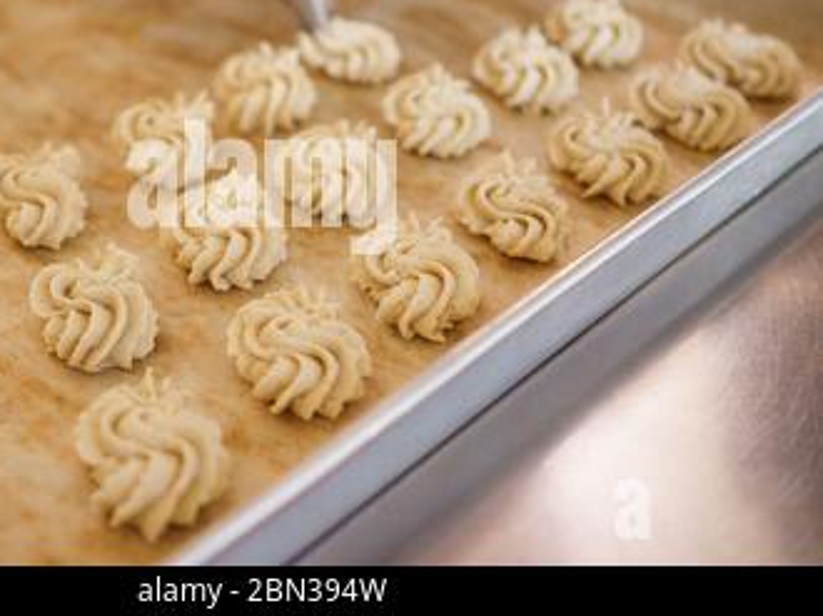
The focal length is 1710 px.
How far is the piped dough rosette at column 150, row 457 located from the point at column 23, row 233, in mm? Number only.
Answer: 135
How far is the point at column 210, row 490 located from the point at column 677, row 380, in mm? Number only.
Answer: 155
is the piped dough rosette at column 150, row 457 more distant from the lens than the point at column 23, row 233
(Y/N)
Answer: N
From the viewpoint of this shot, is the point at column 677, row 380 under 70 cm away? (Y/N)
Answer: Y
